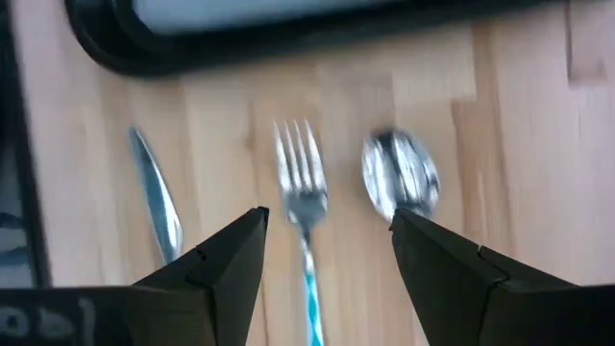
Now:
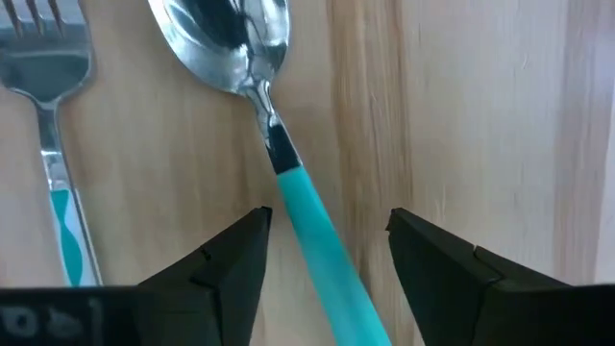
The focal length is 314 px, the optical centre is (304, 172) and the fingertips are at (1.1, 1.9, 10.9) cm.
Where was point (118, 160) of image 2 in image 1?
[335, 259]
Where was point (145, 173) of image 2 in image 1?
[349, 266]
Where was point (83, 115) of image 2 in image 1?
[321, 235]
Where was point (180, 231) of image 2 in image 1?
[366, 299]
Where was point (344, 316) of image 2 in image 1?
out of view
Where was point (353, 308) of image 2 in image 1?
out of view
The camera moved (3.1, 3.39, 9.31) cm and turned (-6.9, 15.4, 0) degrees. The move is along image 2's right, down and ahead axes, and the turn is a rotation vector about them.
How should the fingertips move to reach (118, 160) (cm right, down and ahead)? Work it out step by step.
Same point in image 1: (335, 259)
Lens distortion: small
With the camera's turn undone = (335, 259) rotated by (6.9, -15.4, 0) degrees = (250, 220)
Parallax in x = 250 - 118 = 132 px
Pixels from centre = 250 - 304 = -54 px
Depth = (focal length * move right - pixels from centre * move ahead) / parallax = (314 * 3.1 - (-54) * 9.31) / 132 = (973.4 - (-502.74)) / 132 = 1476.14 / 132 = 11.2 cm
Right of the camera = (x - centre x) * depth / focal length = (118 - 304) * 11.2 / 314 = -6.6 cm
Down from the camera = (y - centre y) * depth / focal length = (160 - 172) * 11.2 / 314 = -0.4 cm
Offset = (right, down, depth) - fingertips = (-6.6, -0.4, 11.2) - (1.1, 1.9, 10.9) = (-7.7, -2.3, 0.3) cm
Between the fingers? no
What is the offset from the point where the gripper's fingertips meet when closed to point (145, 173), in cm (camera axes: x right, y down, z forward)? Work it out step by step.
Same point in image 1: (349, 266)
Lens distortion: small
With the camera's turn undone = (349, 266) rotated by (6.9, -15.4, 0) degrees = (264, 226)
Parallax in x = 264 - 145 = 119 px
Pixels from centre = 264 - 304 = -40 px
Depth = (focal length * move right - pixels from centre * move ahead) / parallax = (314 * 3.1 - (-40) * 9.31) / 119 = (973.4 - (-372.4)) / 119 = 1345.8 / 119 = 11.3 cm
Right of the camera = (x - centre x) * depth / focal length = (145 - 304) * 11.3 / 314 = -5.7 cm
Down from the camera = (y - centre y) * depth / focal length = (173 - 172) * 11.3 / 314 = 0.0 cm
Offset = (right, down, depth) - fingertips = (-5.7, 0.0, 11.3) - (1.1, 1.9, 10.9) = (-6.8, -1.9, 0.4) cm
Between the fingers? no
